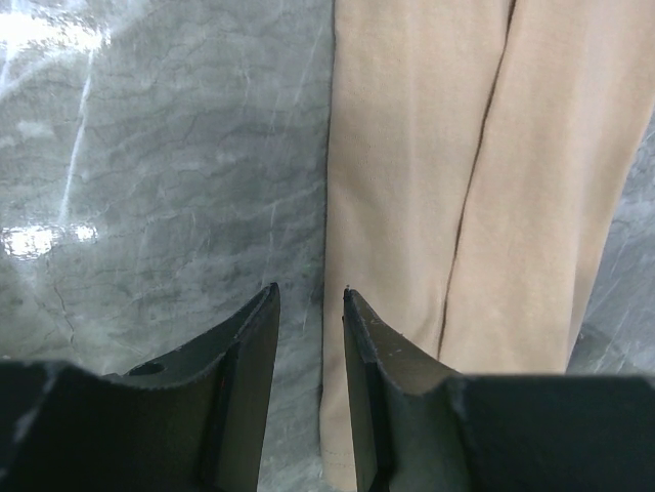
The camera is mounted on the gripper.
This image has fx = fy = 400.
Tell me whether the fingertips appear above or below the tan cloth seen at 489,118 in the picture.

In the picture, the fingertips are below the tan cloth seen at 489,118.

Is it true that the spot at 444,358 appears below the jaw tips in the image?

Yes.

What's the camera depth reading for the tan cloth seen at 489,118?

Approximately 7.9 inches.

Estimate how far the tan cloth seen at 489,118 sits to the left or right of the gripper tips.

Probably 3.4 inches right.

